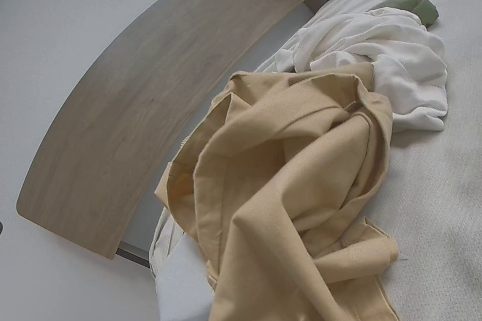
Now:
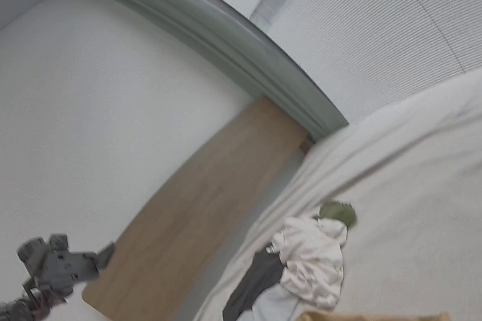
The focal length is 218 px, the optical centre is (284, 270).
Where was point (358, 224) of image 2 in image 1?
[441, 27]
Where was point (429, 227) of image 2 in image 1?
out of view
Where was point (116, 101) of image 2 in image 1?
out of view
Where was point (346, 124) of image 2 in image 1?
out of view
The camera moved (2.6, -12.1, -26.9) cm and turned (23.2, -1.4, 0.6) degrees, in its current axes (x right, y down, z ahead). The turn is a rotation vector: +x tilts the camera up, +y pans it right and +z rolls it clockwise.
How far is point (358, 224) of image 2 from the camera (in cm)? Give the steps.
In image 1: (441, 27)
Lens distortion: too large to triangulate
Depth ≈ 50.5 cm
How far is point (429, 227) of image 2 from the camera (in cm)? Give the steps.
In image 1: out of view, so can't triangulate
Depth ≈ 34.2 cm
